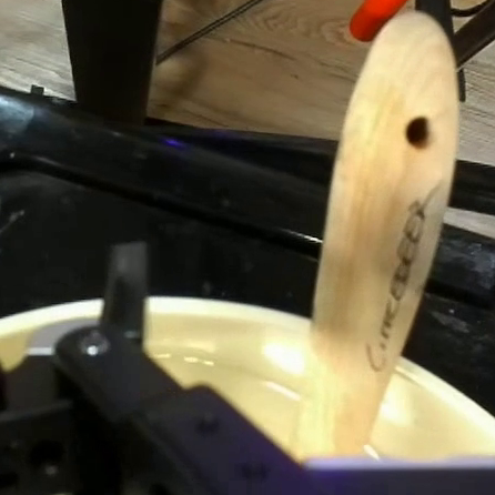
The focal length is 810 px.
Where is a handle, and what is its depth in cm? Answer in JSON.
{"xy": [387, 229], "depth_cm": 15.6}
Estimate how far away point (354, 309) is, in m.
0.17
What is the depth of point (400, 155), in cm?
15.1
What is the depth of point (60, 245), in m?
0.30
